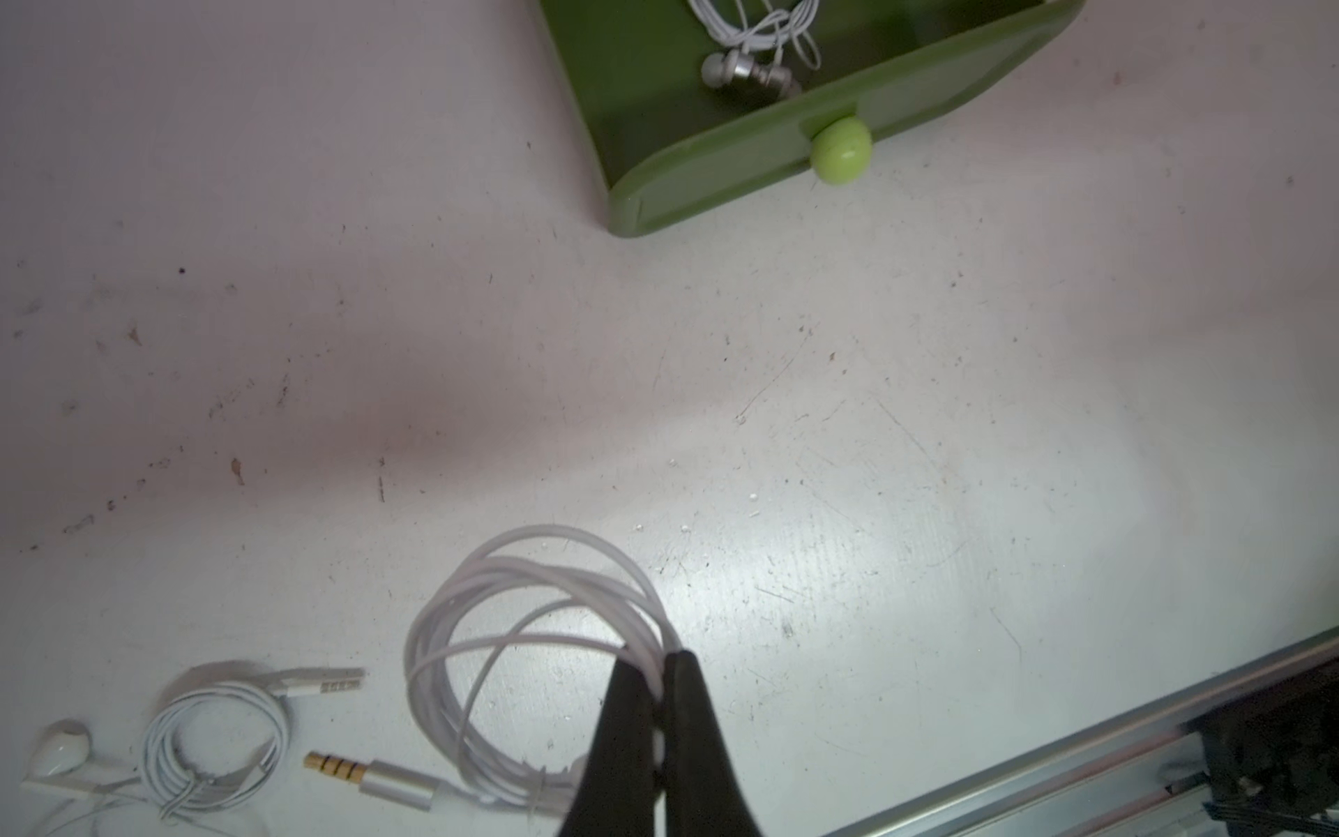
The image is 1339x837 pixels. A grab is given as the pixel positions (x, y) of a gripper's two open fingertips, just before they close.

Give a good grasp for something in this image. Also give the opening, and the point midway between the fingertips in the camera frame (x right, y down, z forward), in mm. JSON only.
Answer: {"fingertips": [[449, 679], [610, 605]], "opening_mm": 75, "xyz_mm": [-62, 96, 209]}

